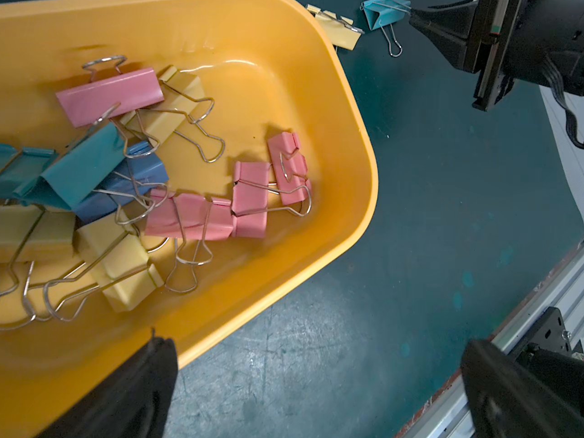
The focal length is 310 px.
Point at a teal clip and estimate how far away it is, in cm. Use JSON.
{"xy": [381, 12], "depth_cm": 30.2}
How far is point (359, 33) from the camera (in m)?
0.280
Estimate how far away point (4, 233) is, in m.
0.147
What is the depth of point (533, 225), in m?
0.417
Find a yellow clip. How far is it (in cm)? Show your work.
Location: (337, 29)
Endpoints: (315, 6), (355, 44)
Size in the image = √((355 − 315)² + (44 − 6)²) = 55 px
Physical size ≈ 4.8 cm
Distance = focal length × physical size ÷ size in the image = 310 × 4.8 ÷ 55 = 27.1 cm
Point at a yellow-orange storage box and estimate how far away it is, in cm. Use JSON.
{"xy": [266, 38], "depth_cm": 21.5}
